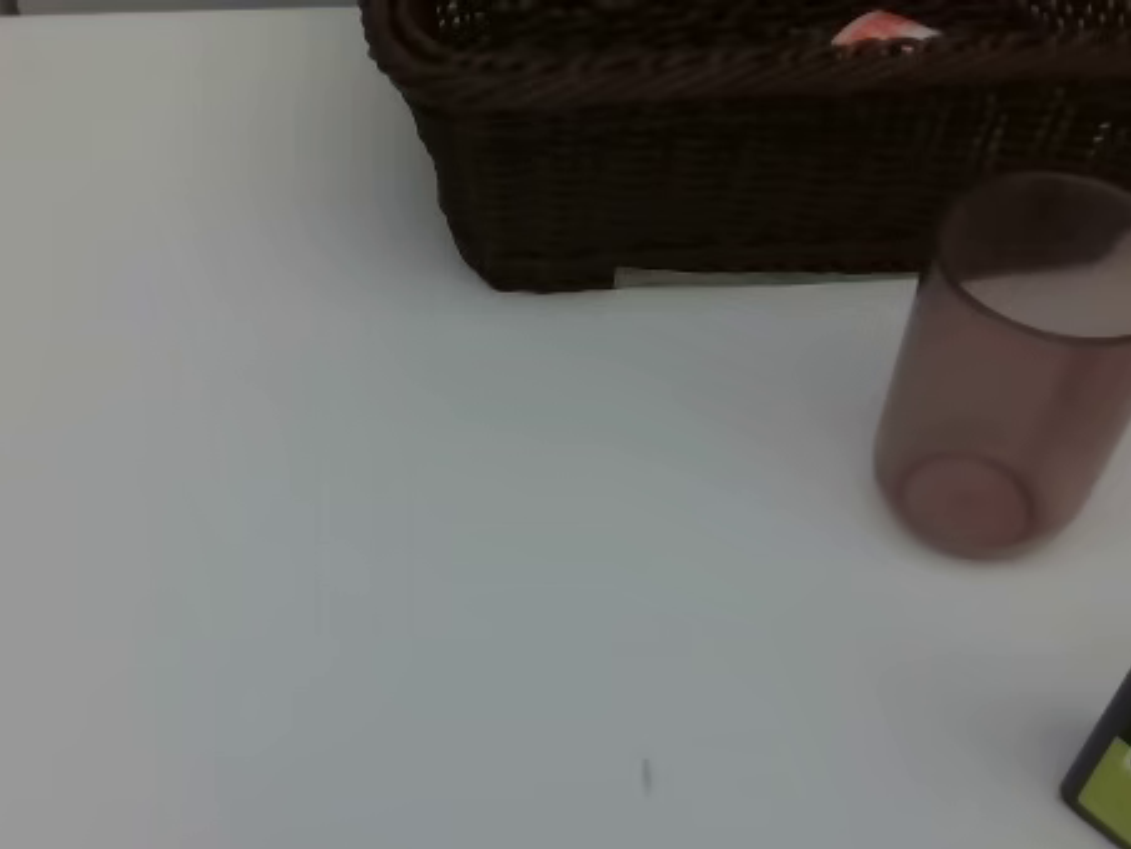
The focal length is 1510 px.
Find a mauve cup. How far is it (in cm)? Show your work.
Position in the image: (1059, 288)
Opposite edges: (918, 536), (1110, 186)
Size in pixels = √((1110 − 918)² + (536 − 186)²) = 399 px
True size ≈ 11.5 cm
Depth = focal length × true size / size in pixels = 1510 × 11.5 / 399 = 43.5 cm
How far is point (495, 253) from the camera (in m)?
0.550
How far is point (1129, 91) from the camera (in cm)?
47.3
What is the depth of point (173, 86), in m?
0.657
